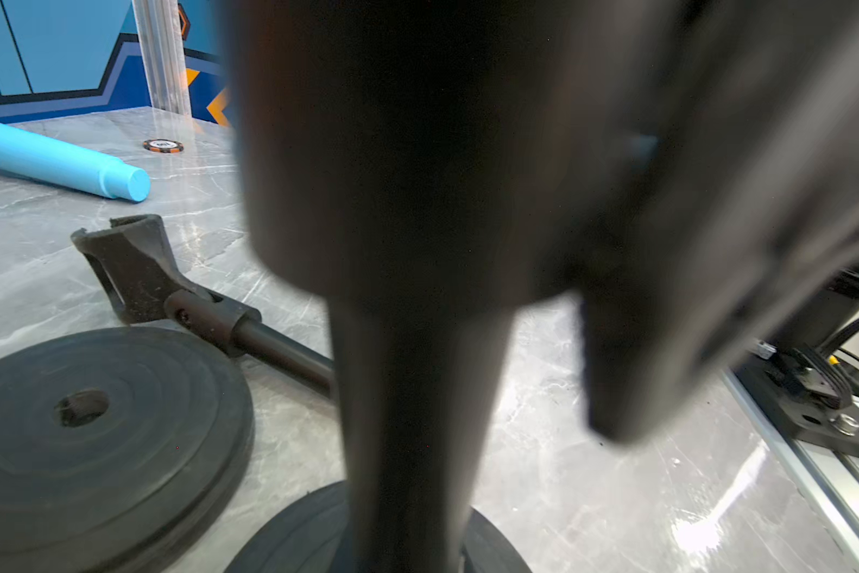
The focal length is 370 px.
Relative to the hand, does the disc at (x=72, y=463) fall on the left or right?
Left, that's it.
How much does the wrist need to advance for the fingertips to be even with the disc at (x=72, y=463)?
That'd be 2.3 centimetres.
